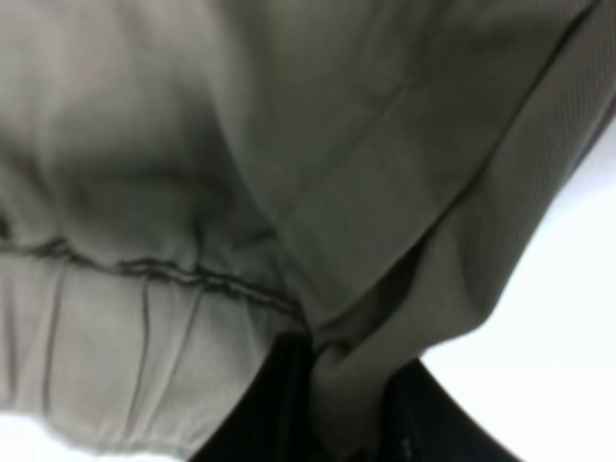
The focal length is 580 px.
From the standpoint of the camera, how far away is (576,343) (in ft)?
0.539

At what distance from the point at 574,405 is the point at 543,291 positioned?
41 millimetres

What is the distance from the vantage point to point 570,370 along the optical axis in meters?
0.168

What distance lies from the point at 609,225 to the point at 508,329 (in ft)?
0.123

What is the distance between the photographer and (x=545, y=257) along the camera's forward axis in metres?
0.153

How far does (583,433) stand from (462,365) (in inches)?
1.83

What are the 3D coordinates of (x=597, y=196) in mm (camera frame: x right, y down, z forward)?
(72, -8, 147)

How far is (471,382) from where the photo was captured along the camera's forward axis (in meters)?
0.168

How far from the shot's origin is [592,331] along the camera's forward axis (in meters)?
0.163

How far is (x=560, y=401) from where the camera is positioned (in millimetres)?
172

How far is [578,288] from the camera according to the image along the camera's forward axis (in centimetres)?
15.8

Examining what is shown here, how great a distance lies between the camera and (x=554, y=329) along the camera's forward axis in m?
0.162

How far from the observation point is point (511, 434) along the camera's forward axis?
0.575 ft

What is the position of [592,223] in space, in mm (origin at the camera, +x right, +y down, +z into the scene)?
(73, -1, 150)

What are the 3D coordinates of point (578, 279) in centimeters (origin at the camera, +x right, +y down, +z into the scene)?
(7.2, 1.4, 15.7)
